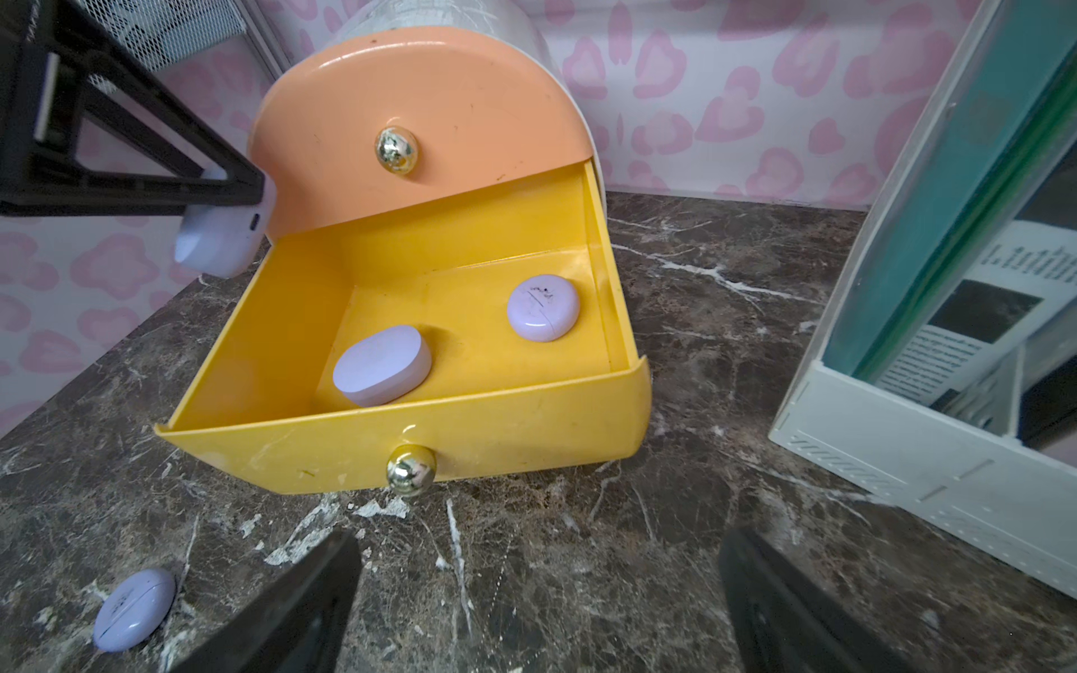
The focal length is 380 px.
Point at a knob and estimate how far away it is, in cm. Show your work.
Pixel: (413, 464)
Opposite edges: (387, 471), (435, 471)
Apparent span = 435 - 387 = 48 px
Real span ≈ 2.1 cm
Distance = focal length × real span / apparent span = 380 × 2.1 / 48 = 16.6 cm
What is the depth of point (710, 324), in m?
0.355
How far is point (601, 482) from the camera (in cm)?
28.9
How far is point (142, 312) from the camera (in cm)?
58.0
